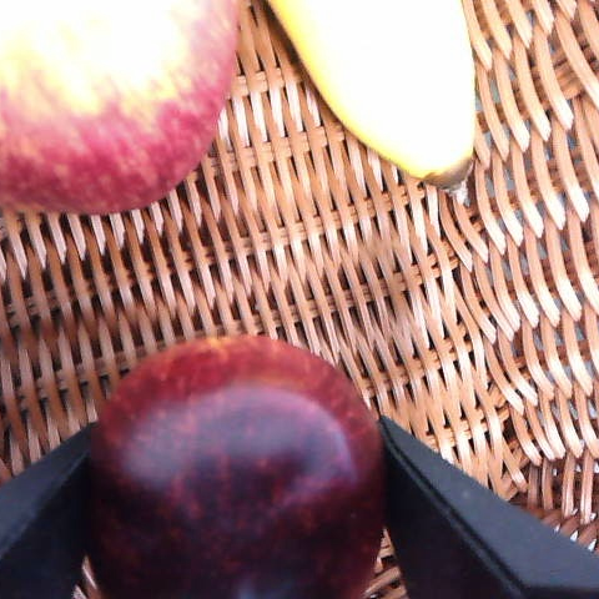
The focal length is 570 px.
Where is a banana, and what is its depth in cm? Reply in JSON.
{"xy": [388, 75], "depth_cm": 12.8}
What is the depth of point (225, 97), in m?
0.11
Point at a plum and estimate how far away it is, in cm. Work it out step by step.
Position in the image: (237, 476)
Opposite edges: (90, 467), (383, 467)
Span in the image = 383 − 90 = 293 px
Physical span ≈ 5.2 cm
Distance = focal length × physical span / span in the image = 570 × 5.2 / 293 = 10.1 cm
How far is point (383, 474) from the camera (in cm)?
10.4
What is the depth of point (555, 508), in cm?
15.1
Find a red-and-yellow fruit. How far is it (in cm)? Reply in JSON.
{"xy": [44, 86], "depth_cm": 8.9}
